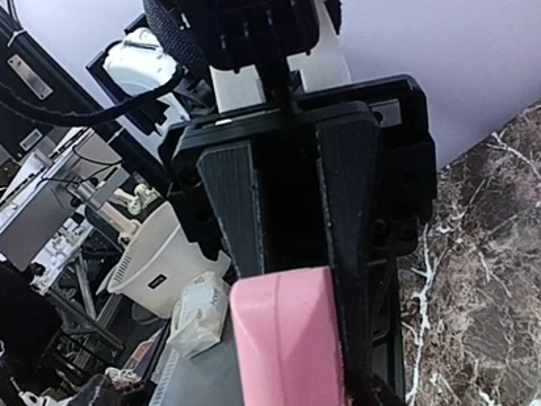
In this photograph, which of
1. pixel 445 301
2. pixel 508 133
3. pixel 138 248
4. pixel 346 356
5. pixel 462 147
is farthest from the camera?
pixel 138 248

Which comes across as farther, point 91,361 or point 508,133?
point 91,361

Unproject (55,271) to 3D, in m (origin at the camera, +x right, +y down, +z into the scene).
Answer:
(-1.744, 0.582, 3.375)

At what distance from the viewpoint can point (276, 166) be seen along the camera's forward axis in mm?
157

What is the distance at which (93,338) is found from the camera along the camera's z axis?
129.98 inches

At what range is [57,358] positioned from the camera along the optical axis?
2.610 metres

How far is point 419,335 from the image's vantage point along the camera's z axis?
0.448 meters

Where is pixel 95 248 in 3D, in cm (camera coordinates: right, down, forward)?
(-153.4, 42.0, 375.0)

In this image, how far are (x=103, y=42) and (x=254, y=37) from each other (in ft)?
2.074

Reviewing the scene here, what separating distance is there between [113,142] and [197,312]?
0.325 metres

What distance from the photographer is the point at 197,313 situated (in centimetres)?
74.3

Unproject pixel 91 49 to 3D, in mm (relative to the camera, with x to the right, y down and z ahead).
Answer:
(-291, -249, 663)

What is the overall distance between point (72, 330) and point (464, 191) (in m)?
3.402

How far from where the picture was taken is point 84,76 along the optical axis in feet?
2.269

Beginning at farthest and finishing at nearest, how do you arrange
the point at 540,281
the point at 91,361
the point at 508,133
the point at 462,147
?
the point at 91,361 → the point at 462,147 → the point at 508,133 → the point at 540,281

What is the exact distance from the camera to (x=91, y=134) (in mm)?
861

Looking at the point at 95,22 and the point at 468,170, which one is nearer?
the point at 468,170

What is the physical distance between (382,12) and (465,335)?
1.401 feet

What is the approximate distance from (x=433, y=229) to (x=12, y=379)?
0.925 meters

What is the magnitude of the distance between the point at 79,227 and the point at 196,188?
379.4 cm

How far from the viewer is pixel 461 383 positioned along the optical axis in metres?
0.366

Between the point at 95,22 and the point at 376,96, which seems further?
the point at 95,22

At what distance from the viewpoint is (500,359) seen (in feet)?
1.155
